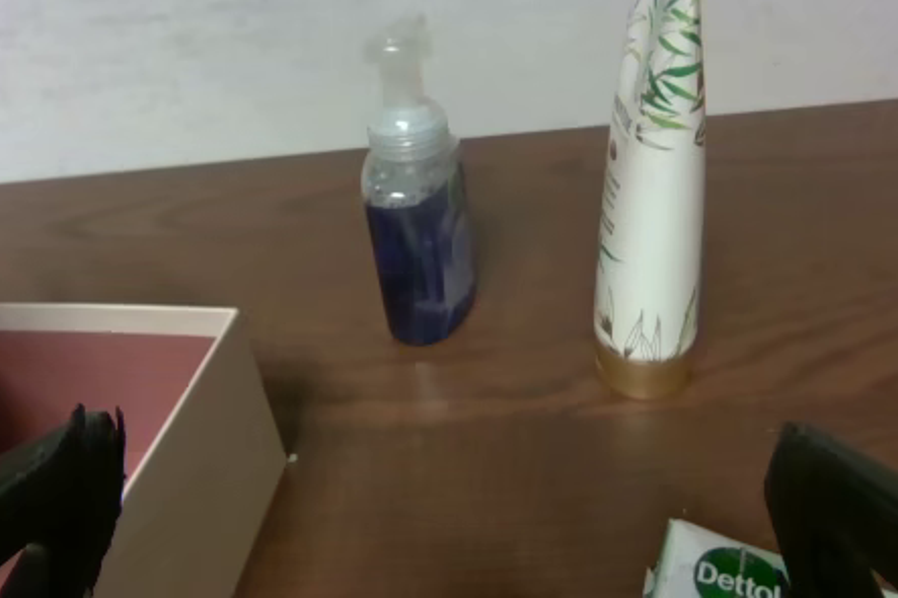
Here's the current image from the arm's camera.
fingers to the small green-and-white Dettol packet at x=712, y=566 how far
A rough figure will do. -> Looks like 0.17 m.
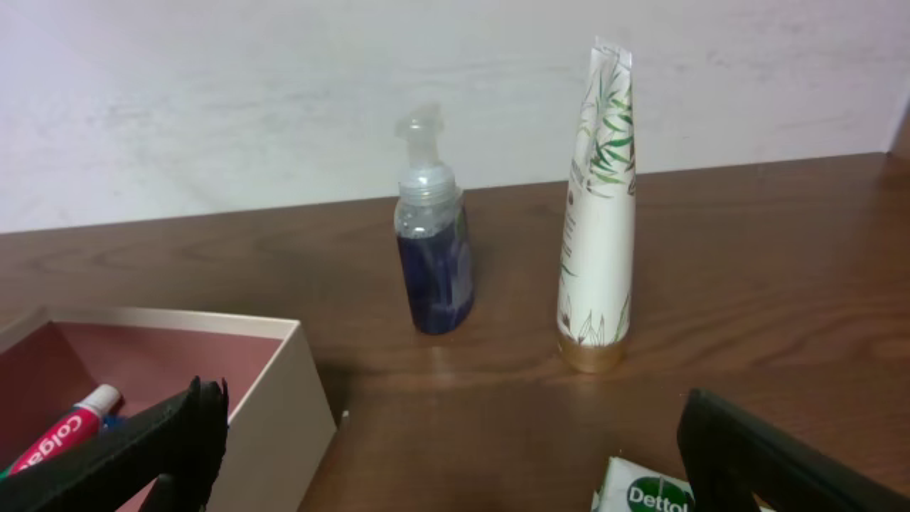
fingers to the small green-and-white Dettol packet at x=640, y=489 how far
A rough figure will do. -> Looks like 0.17 m.
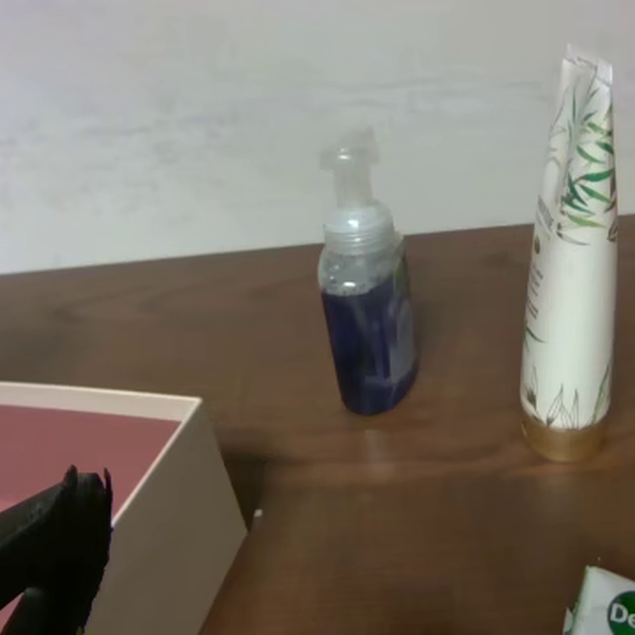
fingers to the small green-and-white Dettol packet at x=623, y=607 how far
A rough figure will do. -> Looks like 0.17 m.
